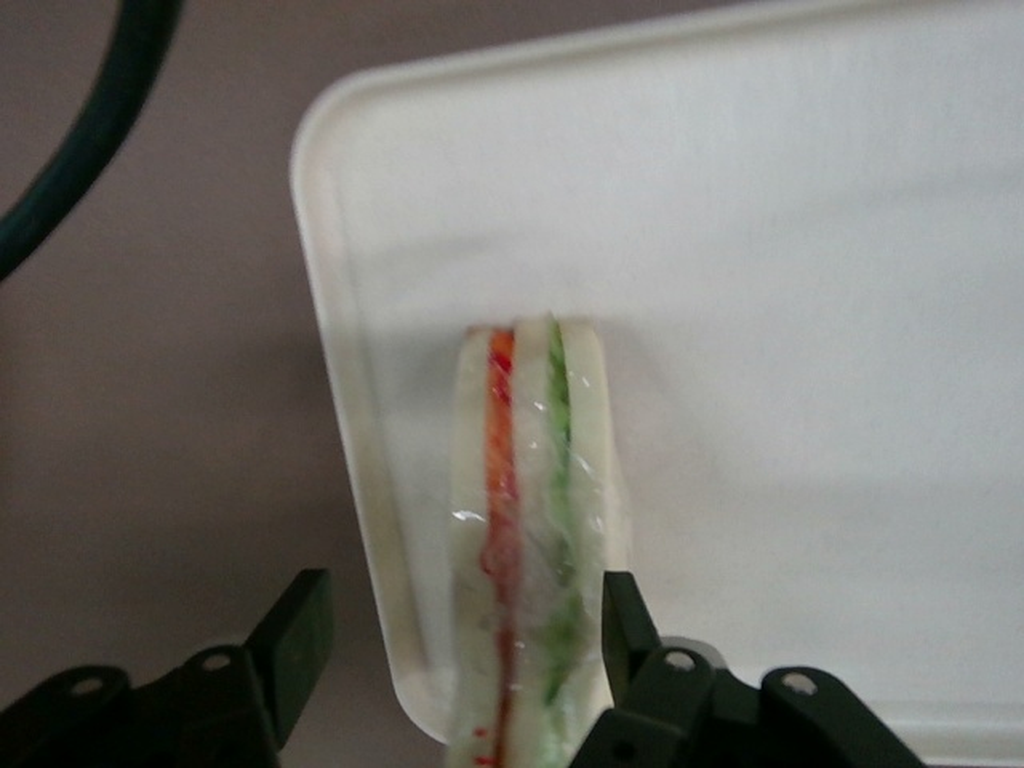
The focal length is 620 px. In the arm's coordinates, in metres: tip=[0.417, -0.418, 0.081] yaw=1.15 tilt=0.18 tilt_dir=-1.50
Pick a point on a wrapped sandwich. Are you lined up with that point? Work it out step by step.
Wrapped sandwich: at (533, 527)
Spot straight below the gripper: (474, 580)
Offset right in the picture ≈ 0.016 m
Offset up in the picture ≈ 0.015 m
Picture right, in the arm's axes = (cos(yaw), sin(yaw)) = (cos(1.15), sin(1.15)) = (0.408, 0.913)
Picture up, in the arm's axes = (-sin(yaw), cos(yaw)) = (-0.913, 0.408)
Move = offset right * picture right + offset up * picture up = 0.016 * (0.408, 0.913) + 0.015 * (-0.913, 0.408) = (-0.007, 0.021) m
Goal = tip + move = (0.417, -0.418) + (-0.007, 0.021) = (0.410, -0.397) m
Distance to move = sqrt((-0.007)^2 + 0.021^2) = 0.022 m
Lined up (within 0.02 m)? 0.022 >= 0.02, so no
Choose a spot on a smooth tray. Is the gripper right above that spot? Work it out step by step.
Smooth tray: at (800, 240)
Spot straight below the gripper: (474, 580)
Offset right in the picture ≈ 0.095 m
Offset up in the picture ≈ 0.089 m
Picture right, in the arm's axes = (cos(yaw), sin(yaw)) = (cos(1.15), sin(1.15)) = (0.408, 0.913)
Picture up, in the arm's axes = (-sin(yaw), cos(yaw)) = (-0.913, 0.408)
Move = offset right * picture right + offset up * picture up = 0.095 * (0.408, 0.913) + 0.089 * (-0.913, 0.408) = (-0.042, 0.123) m
Goal = tip + move = (0.417, -0.418) + (-0.042, 0.123) = (0.375, -0.295) m
Distance to move = sqrt((-0.042)^2 + 0.123^2) = 0.130 m
Lined up (within 0.02 m)? 0.130 >= 0.02, so no
